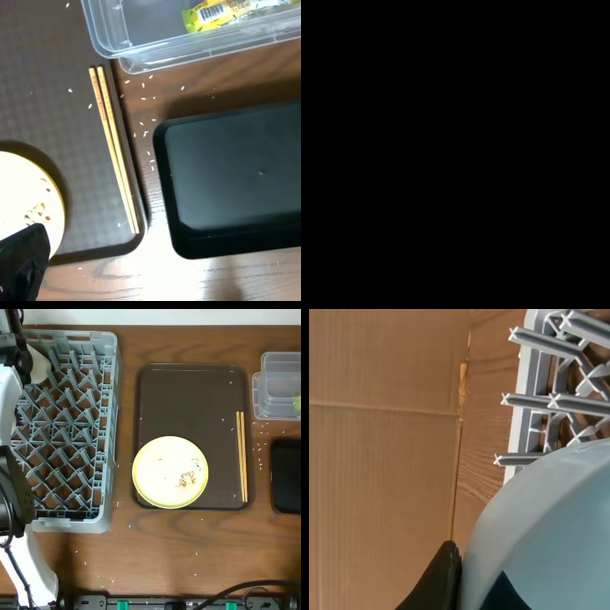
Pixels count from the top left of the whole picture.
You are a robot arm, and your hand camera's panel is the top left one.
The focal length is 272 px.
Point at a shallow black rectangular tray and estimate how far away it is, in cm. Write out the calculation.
Position in the image: (265, 175)
Endpoints: (262, 106), (285, 247)
Apparent span = √((285 - 262)² + (247 - 106)²) = 143 px
True span ≈ 19.1 cm
Depth = focal length · true span / apparent span = 272 · 19.1 / 143 = 36.3 cm
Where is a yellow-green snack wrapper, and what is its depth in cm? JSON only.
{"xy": [219, 12], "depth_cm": 31.1}
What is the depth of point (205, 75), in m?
0.36
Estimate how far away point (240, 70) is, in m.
0.36
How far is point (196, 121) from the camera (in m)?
0.37
